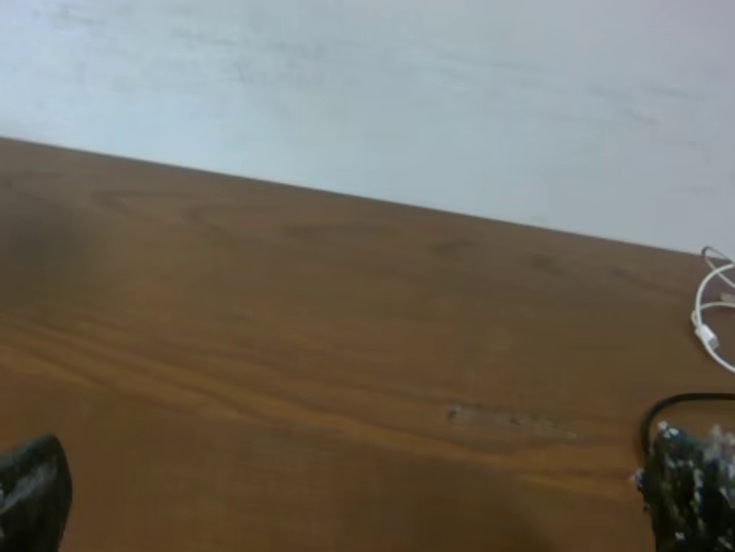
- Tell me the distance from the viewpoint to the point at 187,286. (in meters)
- roughly 0.44 m
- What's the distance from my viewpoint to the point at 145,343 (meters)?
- roughly 0.38 m
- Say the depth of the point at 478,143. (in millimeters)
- roughly 584 mm
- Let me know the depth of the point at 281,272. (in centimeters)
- roughly 47 cm
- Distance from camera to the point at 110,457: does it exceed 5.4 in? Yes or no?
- yes
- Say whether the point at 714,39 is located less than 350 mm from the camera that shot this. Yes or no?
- no
